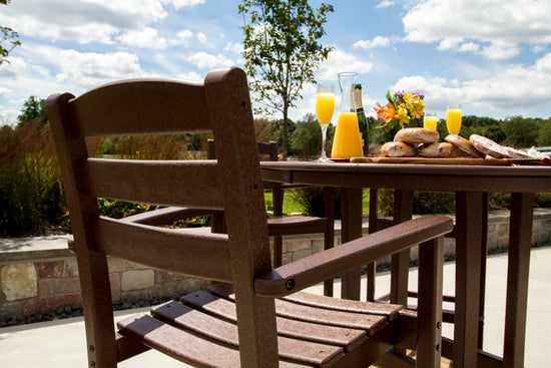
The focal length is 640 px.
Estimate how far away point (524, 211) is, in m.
1.658
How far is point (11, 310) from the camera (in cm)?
248.0
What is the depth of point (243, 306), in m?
1.124
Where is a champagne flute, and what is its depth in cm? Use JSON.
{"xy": [325, 113], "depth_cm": 203.6}
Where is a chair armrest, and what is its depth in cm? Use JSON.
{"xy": [349, 256], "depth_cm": 116.6}
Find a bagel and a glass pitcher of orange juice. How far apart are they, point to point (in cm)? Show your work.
Bagel: at (417, 135), depth: about 169.3 cm
Glass pitcher of orange juice: at (347, 121), depth: about 195.9 cm
Gap across the image: about 16.7 cm
Depth gap = 195.9 - 169.3 = 26.6 cm
Total distance = sqrt(gap across the image^2 + depth gap^2) = sqrt(16.7^2 + 26.6^2) = 31.4 cm
